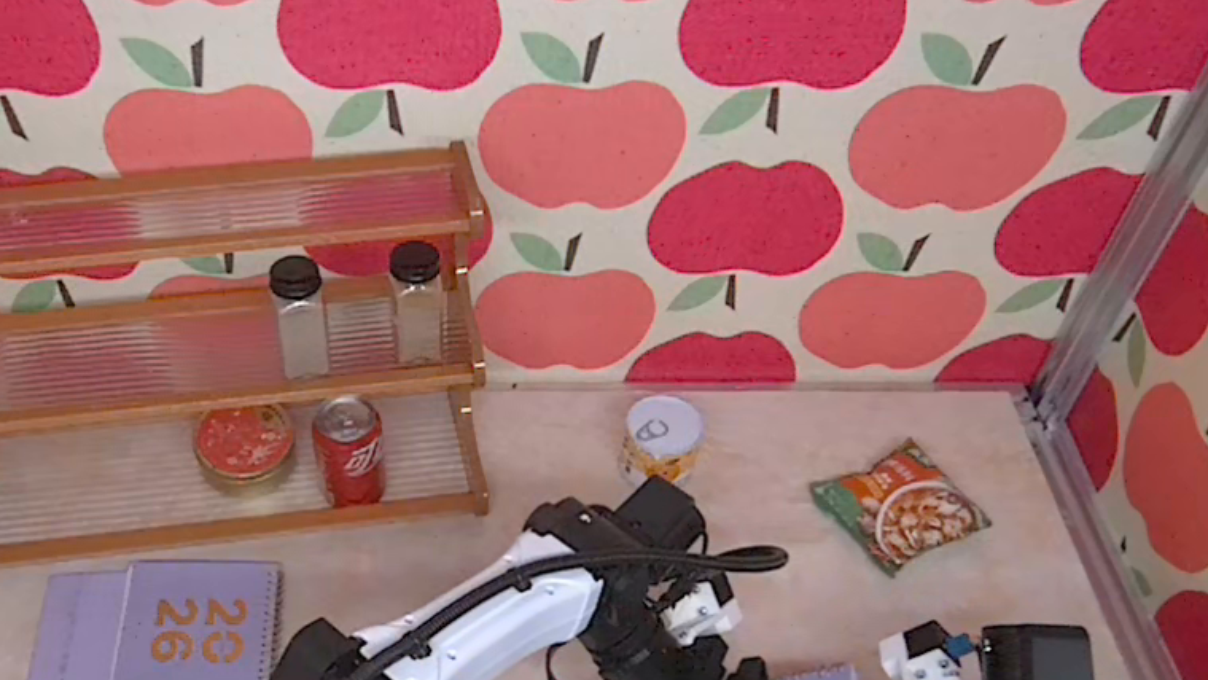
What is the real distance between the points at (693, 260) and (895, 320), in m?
0.231
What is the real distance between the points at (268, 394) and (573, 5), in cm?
40.9
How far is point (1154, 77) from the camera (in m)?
0.996
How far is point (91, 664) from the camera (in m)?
1.009
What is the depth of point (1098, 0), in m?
0.954
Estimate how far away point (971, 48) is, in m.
0.989
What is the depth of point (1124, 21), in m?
0.967
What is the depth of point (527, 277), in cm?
116.4
